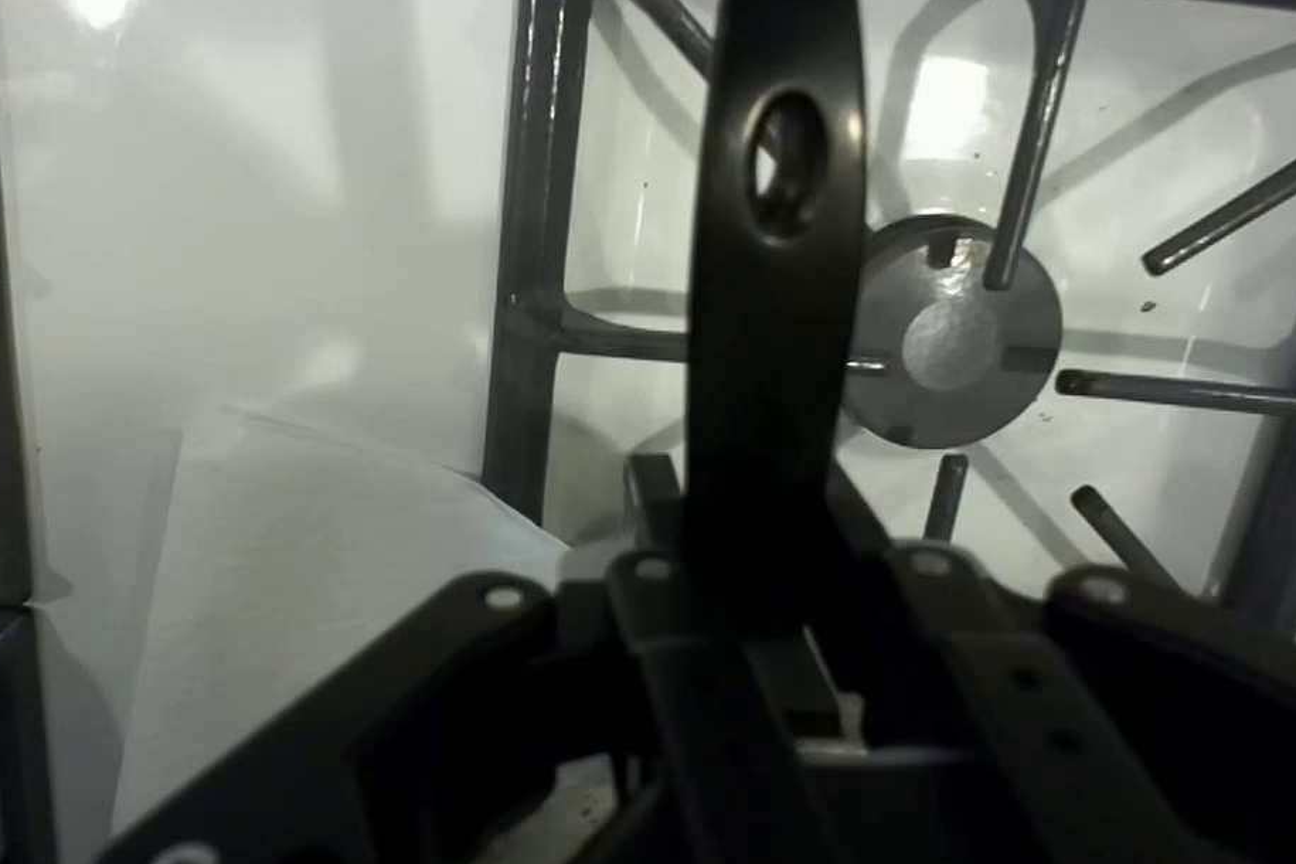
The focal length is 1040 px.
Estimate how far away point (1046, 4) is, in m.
0.26
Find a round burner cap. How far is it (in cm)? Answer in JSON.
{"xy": [962, 340], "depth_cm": 30.3}
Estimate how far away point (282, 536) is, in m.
0.32
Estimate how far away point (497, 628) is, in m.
0.11
